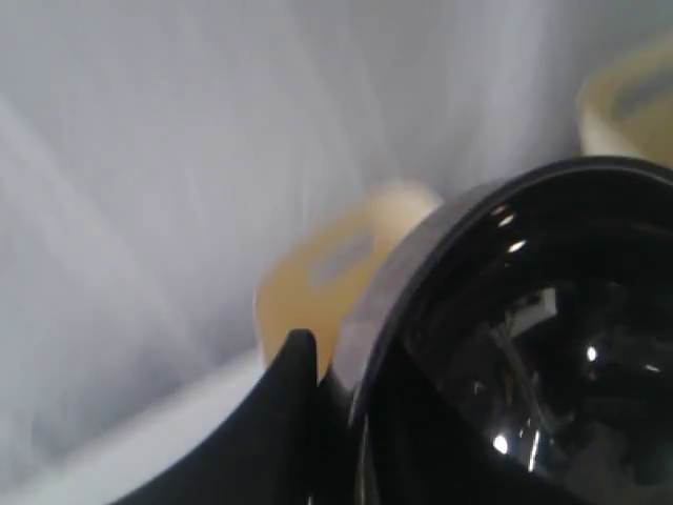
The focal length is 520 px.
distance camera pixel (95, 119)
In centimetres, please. The depth is 45.7cm.
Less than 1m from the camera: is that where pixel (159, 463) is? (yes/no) yes
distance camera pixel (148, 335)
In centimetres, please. It's roughly 63.0cm from the lens.
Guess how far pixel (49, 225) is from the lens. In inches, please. About 20.3in.
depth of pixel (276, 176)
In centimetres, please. Depth: 56.0cm.
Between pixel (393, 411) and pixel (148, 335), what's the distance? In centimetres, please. 60.4cm
